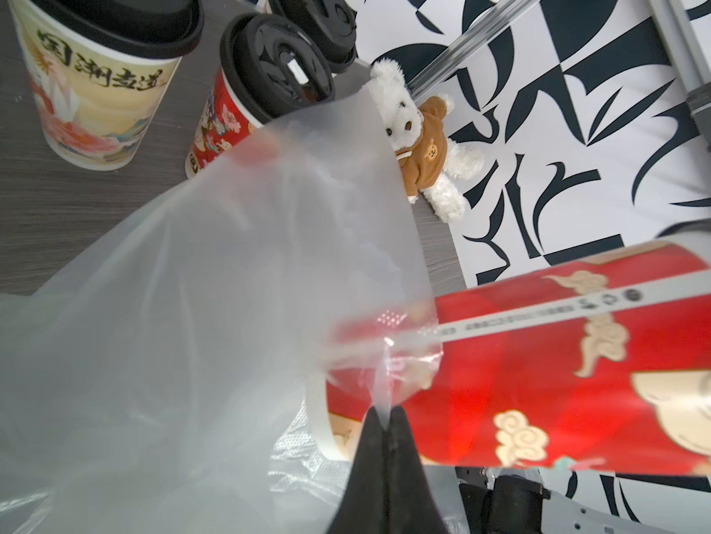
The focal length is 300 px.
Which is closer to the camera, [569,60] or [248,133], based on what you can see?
[248,133]

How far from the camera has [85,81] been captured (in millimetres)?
181

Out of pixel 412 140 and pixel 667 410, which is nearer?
pixel 667 410

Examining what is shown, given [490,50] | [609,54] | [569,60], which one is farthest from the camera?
[490,50]

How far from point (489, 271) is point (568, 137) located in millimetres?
307

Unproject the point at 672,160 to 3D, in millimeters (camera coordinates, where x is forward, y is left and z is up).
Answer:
(454, -538, 168)

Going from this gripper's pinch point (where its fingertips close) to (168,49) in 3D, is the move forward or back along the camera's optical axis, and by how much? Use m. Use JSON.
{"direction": "forward", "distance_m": 0.077}

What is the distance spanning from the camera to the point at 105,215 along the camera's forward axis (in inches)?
11.01

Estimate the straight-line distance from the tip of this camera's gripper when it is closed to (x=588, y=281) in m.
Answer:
0.087

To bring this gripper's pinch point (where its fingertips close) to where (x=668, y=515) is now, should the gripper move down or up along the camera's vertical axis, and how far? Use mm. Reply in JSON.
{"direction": "down", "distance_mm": 386}

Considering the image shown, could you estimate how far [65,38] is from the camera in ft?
0.511

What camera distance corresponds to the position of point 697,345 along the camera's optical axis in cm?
7.6

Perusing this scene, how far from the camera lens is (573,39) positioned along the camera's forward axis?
524 millimetres

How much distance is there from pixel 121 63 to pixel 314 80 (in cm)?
11.5

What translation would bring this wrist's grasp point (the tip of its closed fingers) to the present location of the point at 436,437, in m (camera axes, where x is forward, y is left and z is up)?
(0.016, -0.023, -0.013)

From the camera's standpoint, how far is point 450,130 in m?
0.721

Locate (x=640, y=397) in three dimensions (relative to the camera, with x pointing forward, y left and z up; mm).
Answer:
(81, -83, -36)

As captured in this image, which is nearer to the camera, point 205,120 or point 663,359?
point 663,359

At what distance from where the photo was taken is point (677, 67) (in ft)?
1.402

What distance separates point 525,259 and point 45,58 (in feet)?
2.389

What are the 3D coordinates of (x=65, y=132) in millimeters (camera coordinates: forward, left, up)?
(233, 210, 92)

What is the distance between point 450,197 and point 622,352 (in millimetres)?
565

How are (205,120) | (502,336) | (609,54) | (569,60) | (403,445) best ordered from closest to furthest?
(403,445), (502,336), (205,120), (609,54), (569,60)

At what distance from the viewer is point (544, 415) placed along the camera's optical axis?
0.094 m

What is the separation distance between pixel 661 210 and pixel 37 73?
2.529ft

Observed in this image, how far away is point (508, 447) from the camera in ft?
0.336

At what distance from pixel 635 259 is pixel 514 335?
2.01 inches
